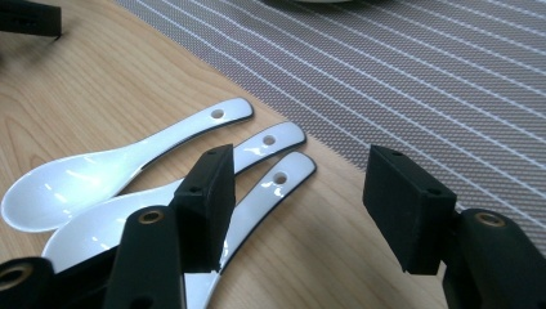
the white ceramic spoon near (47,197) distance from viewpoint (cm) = 14.7
